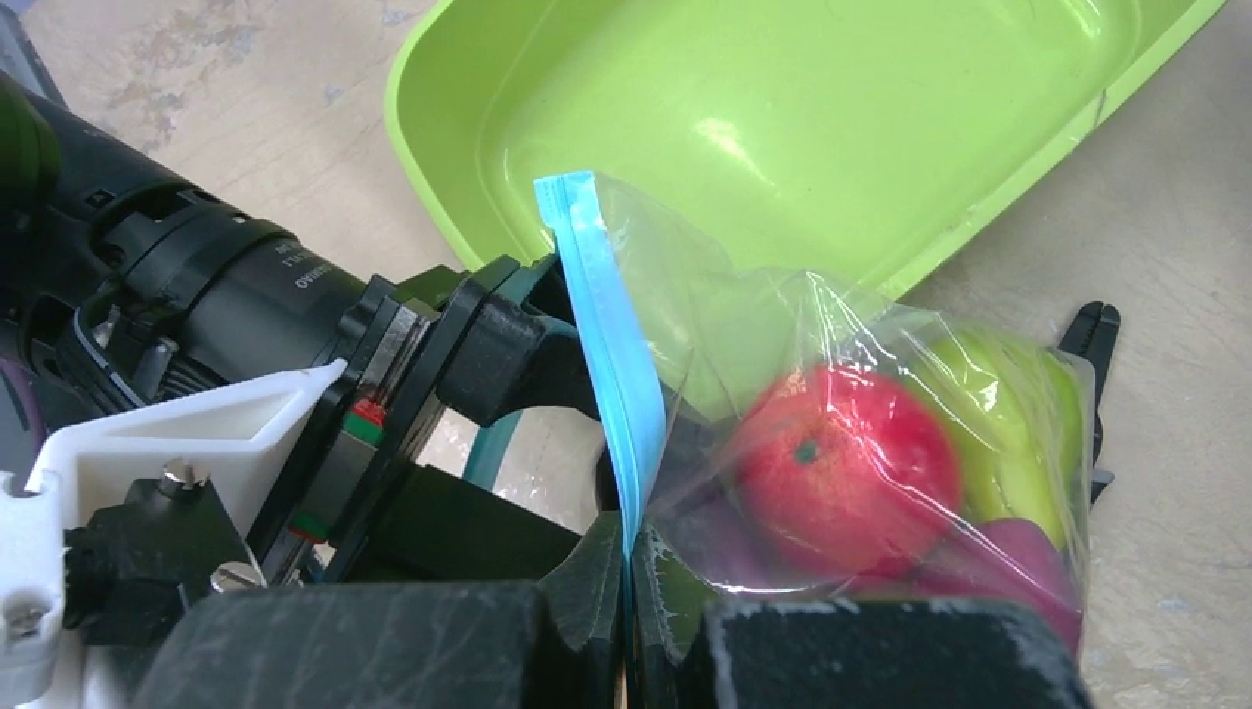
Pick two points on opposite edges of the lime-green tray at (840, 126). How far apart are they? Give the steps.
True size ≈ 30.1 cm
Edge pixels: (396, 147), (1072, 147)
Size in the image = 1072 - 396 = 676 px
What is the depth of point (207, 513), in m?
0.094
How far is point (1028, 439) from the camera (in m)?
0.202
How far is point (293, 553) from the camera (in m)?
0.131
